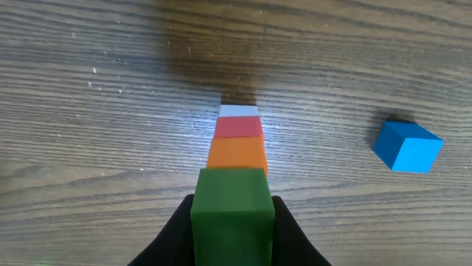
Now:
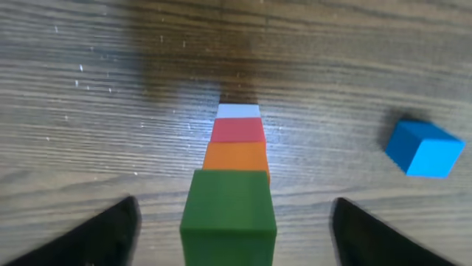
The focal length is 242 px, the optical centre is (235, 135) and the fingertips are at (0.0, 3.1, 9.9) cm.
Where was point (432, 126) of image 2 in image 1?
[415, 126]
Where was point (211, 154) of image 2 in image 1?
[214, 151]
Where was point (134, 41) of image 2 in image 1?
[143, 46]
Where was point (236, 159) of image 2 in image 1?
[237, 152]
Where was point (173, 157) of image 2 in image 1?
[177, 153]
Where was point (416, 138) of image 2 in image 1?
[401, 136]
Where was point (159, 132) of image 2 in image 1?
[164, 130]
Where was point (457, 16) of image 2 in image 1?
[435, 27]
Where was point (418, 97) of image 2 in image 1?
[402, 100]
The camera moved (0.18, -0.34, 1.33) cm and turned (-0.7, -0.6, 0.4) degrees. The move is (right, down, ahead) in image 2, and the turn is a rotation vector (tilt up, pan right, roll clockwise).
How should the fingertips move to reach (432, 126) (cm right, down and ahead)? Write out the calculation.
In image 1: (415, 126)
Lens distortion: small
Corrected for the turn = (415, 126) rotated by (0.7, 0.6, -0.4) degrees = (419, 122)
Disparity in x = 419 - 432 = -13 px
Pixels from centre = 419 - 235 = 184 px
Depth = (focal length × move right - pixels from centre × move ahead) / disparity = (242 × 0.18 - 184 × 1.33) / (-13) = (43.56 - 244.72) / (-13) = -201.16 / (-13) = 15.5 cm
Right of the camera ≈ 12.8 cm
Down from the camera ≈ -0.6 cm
From the fingertips = (right, down, depth) - fingertips = (12.8, -0.6, 15.5) - (0.0, 3.1, 9.9) = (12.8, -3.7, 5.6) cm
If I closed now, would that point be between the fingertips? no
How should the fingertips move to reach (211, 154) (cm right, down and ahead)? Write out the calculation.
In image 1: (214, 151)
Lens distortion: small
Corrected for the turn = (214, 151) rotated by (0.7, 0.6, -0.4) degrees = (217, 148)
Disparity in x = 217 - 211 = 6 px, too small to triangulate
Depth ≈ 10.0 cm
Right of the camera = (x - centre x) × depth / focal length = (211 - 235) × 10.0 / 242 = -1.0 cm
Down from the camera = (y - centre y) × depth / focal length = (154 - 135) × 10.0 / 242 = 0.8 cm
From the fingertips = (right, down, depth) - fingertips = (-1.0, 0.8, 10.0) - (0.0, 3.1, 9.9) = (-1.0, -2.3, 0.1) cm
If I closed now, would that point be between the fingertips? no
